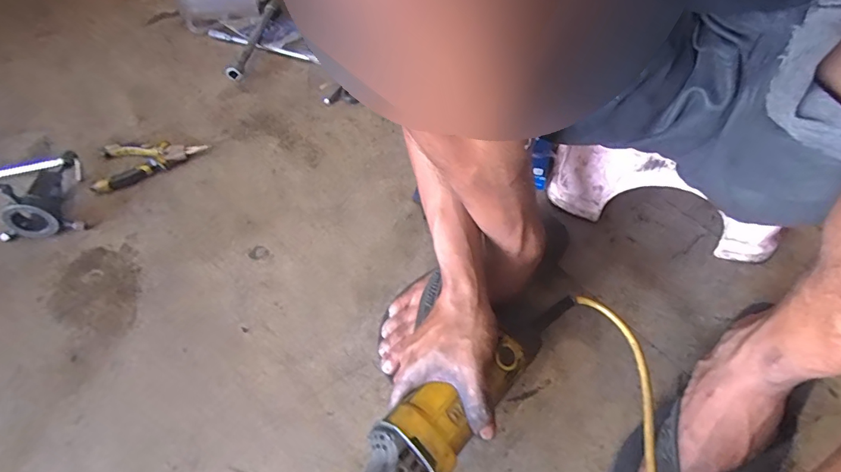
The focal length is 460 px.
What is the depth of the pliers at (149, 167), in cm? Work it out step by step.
Edges: (92, 183), (208, 149)
Real size across the view ≈ 17.2 cm
Apparent size = √((208 − 92)² + (183 − 149)²) = 121 px
Distance from the camera = focal length × real size / apparent size = 460 × 17.2 / 121 = 65.4 cm
